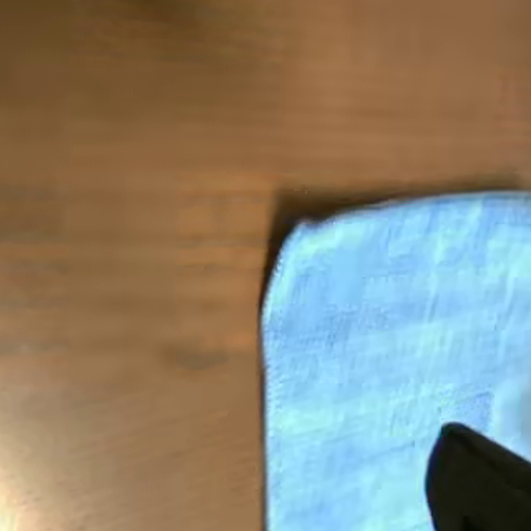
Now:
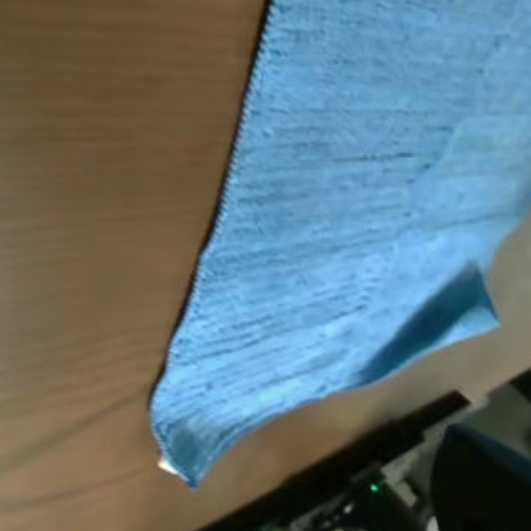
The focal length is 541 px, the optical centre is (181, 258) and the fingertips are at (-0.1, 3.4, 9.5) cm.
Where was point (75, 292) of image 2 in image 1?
out of view
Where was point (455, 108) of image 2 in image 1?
[486, 376]
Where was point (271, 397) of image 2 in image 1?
out of view
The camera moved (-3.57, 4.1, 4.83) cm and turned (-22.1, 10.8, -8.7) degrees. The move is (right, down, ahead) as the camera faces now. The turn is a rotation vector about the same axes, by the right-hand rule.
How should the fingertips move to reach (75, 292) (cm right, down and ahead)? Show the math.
Same point in image 1: out of view, so can't triangulate
Depth ≈ 19.9 cm
Right of the camera = (x − centre x) × depth ÷ focal length = (75 − 181) × 19.9 ÷ 541 = -3.9 cm
Down from the camera = (y − centre y) × depth ÷ focal length = (292 − 258) × 19.9 ÷ 541 = 1.3 cm
From the fingertips = (right, down, depth) − fingertips = (-3.9, 1.3, 19.9) − (-0.1, 3.4, 9.5) = (-3.8, -2.1, 10.4) cm
Between the fingers? no
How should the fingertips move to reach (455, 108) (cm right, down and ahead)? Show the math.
Same point in image 1: (486, 376)
Lens distortion: small
Without the rotation = (486, 376) rotated by (22.1, -10.8, 8.7) degrees = (354, 197)
Parallax in x = 354 − 455 = -101 px
Pixels from centre = 354 − 181 = 173 px
Depth = (focal length × move right − pixels from centre × move ahead) ÷ parallax = (541 × (-3.57) − 173 × 4.83) ÷ (-101) = (-1931.37 − 835.59) ÷ (-101) = -2766.96 ÷ (-101) = 27.4 cm
Right of the camera ≈ 14.0 cm
Down from the camera ≈ -7.7 cm
From the fingertips = (right, down, depth) − fingertips = (14.0, -7.7, 27.4) − (-0.1, 3.4, 9.5) = (14.1, -11.1, 17.9) cm
Between the fingers? no
